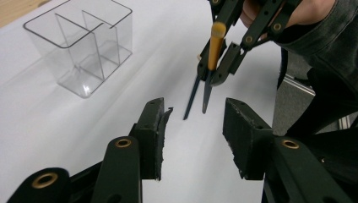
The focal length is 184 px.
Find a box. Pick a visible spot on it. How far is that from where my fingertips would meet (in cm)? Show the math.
Where the fingertips would meet: pixel (194, 113), depth ≈ 11.4 cm
Box: pixel (80, 46), depth ≈ 21.4 cm
Forward = object depth - fingertip depth = 21.4 - 11.4 = 10.0 cm
Right of the fingertips ≈ -12.5 cm
Down from the fingertips ≈ -7.2 cm
Straight-line distance = √(forward² + right² + down²) = √(10.0² + (-12.5)² + (-7.2)²) = 17.6 cm
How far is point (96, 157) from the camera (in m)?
0.242
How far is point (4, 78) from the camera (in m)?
0.272
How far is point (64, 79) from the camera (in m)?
0.257
